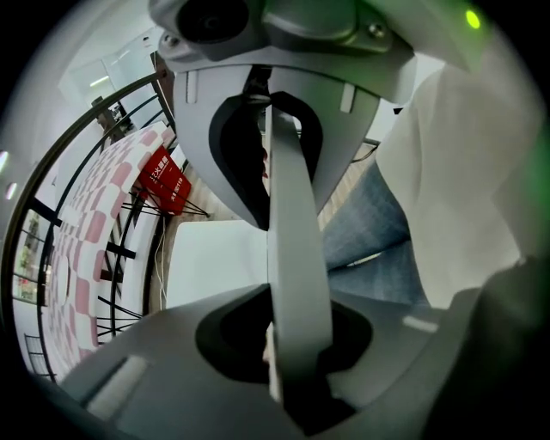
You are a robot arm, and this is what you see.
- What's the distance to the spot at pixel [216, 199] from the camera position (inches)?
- 41 in
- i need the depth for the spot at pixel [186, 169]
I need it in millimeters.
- 1197 mm
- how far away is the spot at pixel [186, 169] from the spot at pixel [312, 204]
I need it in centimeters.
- 161 cm
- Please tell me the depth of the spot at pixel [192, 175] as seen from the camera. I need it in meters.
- 1.16 m
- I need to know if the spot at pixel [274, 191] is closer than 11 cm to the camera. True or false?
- True
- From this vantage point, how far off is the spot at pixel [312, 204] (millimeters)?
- 65 mm
